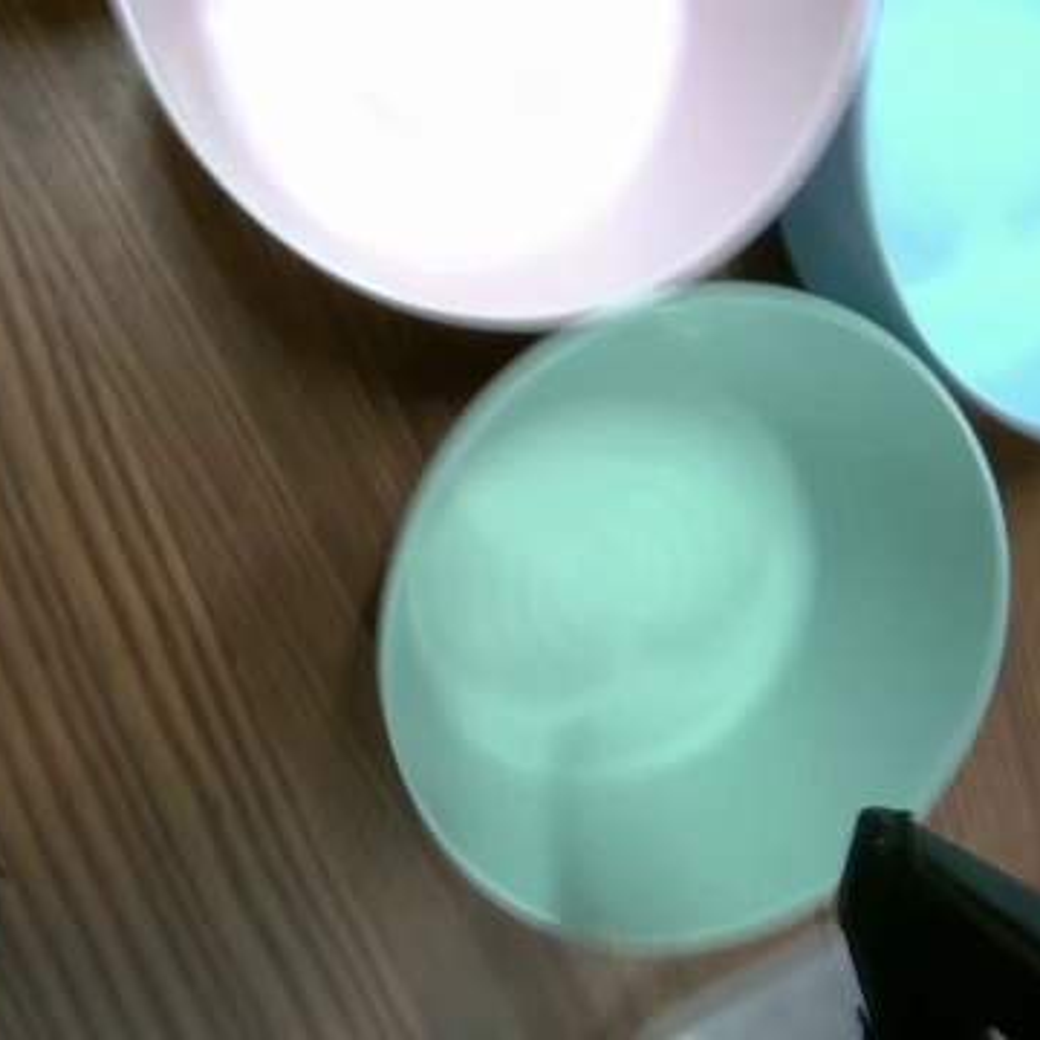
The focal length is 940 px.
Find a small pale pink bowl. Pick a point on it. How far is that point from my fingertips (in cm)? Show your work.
Where the fingertips would meet: pixel (414, 854), depth ≈ 9.5 cm
Small pale pink bowl: pixel (515, 160), depth ≈ 18.7 cm
Forward = object depth − fingertip depth = 18.7 − 9.5 = 9.2 cm
Right of the fingertips ≈ 1.9 cm
Down from the fingertips ≈ -10.6 cm
Distance = √(forward² + right² + down²) = √(9.2² + 1.9² + (-10.6)²) = 14.2 cm
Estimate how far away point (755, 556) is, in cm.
21.2
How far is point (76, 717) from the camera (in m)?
0.189
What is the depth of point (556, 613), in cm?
20.6
